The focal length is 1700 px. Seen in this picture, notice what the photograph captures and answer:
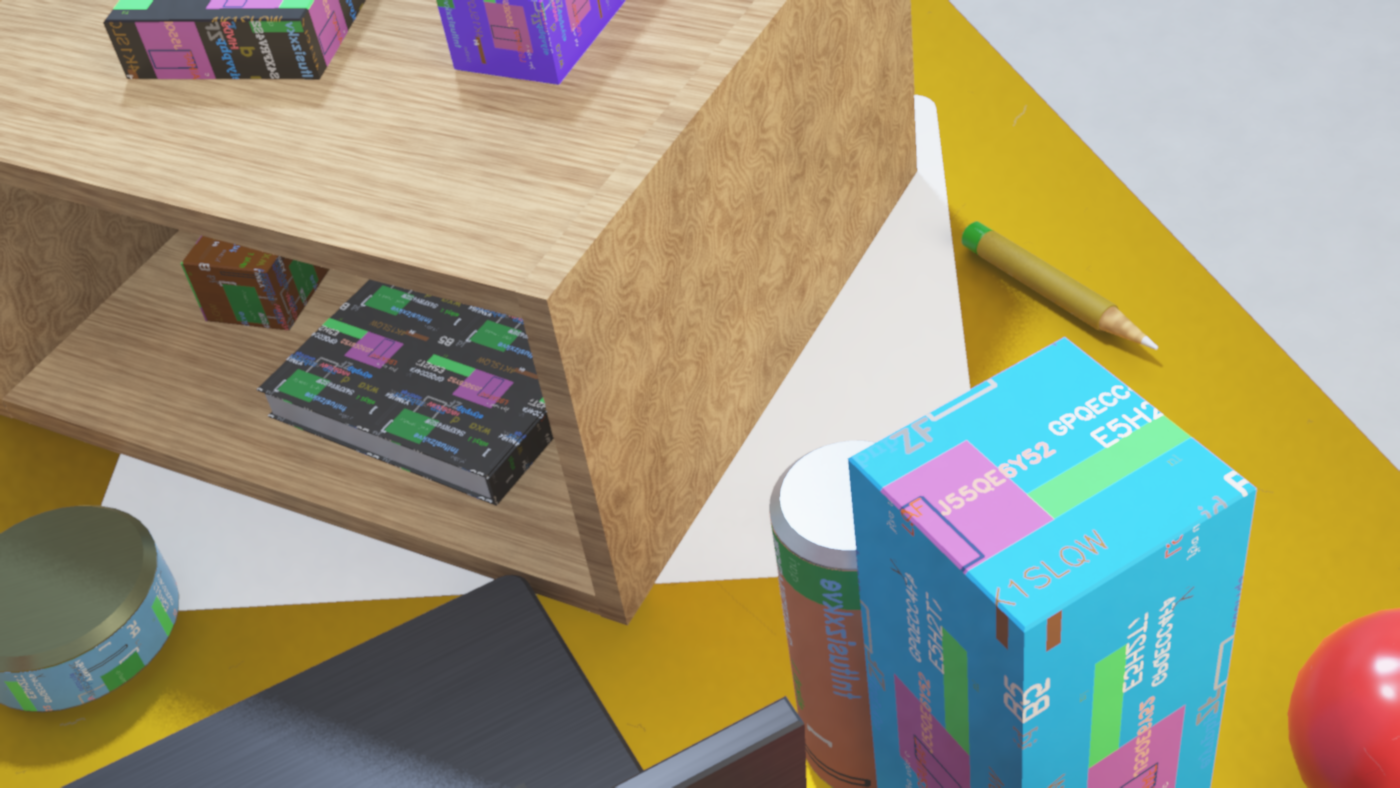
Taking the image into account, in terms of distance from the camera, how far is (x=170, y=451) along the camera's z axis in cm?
75.3

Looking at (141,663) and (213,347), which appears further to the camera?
(213,347)

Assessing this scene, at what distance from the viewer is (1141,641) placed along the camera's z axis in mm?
437

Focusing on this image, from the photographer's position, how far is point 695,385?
2.198ft

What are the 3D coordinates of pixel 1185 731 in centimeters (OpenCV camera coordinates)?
(13.9, 9.6, 48.5)

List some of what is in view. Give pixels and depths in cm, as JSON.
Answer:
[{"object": "marker", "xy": [1051, 283], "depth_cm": 76.2}]

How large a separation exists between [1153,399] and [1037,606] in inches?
13.24

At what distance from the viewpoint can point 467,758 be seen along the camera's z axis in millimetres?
617

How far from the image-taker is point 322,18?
0.660m

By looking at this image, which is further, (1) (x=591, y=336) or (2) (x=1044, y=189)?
(2) (x=1044, y=189)

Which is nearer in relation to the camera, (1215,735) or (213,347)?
(1215,735)

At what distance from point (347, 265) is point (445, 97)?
3.53 inches

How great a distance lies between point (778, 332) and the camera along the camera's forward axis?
735 millimetres

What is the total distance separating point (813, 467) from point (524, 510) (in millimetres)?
202

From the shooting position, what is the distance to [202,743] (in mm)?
636

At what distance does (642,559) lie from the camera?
2.180ft

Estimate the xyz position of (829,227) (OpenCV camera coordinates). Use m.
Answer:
(0.058, -0.075, 0.760)

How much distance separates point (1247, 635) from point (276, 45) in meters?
0.429
